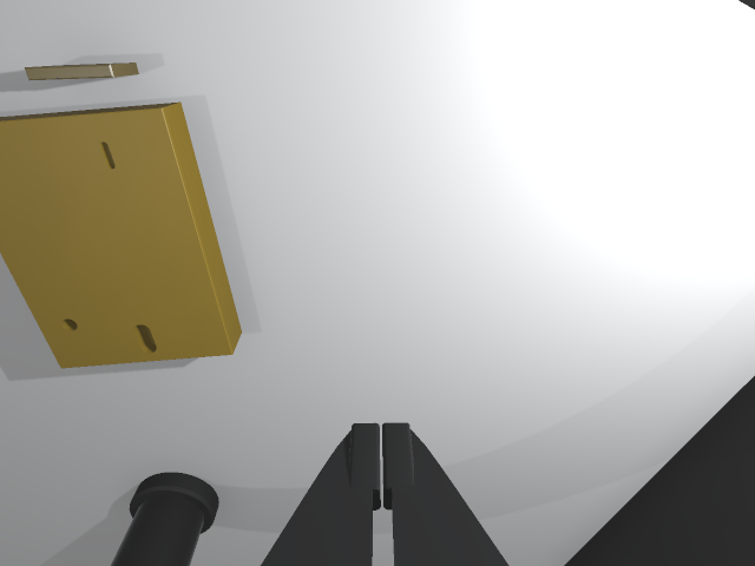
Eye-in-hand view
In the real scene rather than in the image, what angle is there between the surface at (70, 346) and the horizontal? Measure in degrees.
Roughly 0°.
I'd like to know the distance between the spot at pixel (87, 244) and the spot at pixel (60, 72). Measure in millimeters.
Roughly 112 mm.
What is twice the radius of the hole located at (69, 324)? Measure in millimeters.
Roughly 11 mm.
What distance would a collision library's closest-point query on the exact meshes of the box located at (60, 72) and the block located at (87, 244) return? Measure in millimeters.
Roughly 19 mm.
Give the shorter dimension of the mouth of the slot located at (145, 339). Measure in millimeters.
Roughly 12 mm.
